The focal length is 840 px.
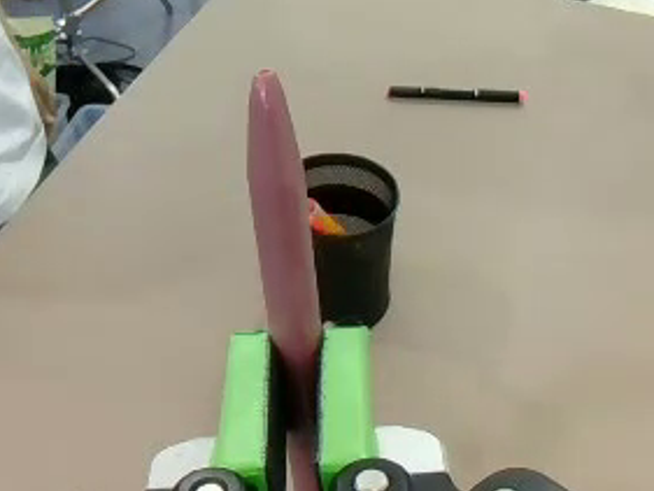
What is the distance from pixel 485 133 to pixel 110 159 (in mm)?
341

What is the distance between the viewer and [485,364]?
578mm

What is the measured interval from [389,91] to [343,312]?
309mm

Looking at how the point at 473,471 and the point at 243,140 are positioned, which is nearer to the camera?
the point at 473,471

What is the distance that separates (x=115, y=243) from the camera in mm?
656

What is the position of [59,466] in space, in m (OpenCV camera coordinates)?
(-0.169, 0.144, 0.510)

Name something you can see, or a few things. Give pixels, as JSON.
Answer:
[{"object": "black mesh pen holder", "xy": [350, 243]}, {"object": "reddish-brown pen", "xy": [285, 285]}]

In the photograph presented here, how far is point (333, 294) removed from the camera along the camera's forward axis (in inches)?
22.18

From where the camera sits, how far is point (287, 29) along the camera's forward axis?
0.893 metres

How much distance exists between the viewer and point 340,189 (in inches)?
23.31

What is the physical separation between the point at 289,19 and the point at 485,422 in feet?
1.765

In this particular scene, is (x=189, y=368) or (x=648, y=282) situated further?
(x=648, y=282)

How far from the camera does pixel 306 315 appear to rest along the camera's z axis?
5.51 inches

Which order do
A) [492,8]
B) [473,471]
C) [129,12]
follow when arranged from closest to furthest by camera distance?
1. [473,471]
2. [492,8]
3. [129,12]

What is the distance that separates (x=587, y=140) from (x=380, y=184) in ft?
0.931

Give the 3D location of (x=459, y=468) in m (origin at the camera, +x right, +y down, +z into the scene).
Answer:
(0.084, 0.142, 0.519)

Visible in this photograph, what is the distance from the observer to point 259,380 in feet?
0.442

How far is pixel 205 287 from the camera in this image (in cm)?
62.6
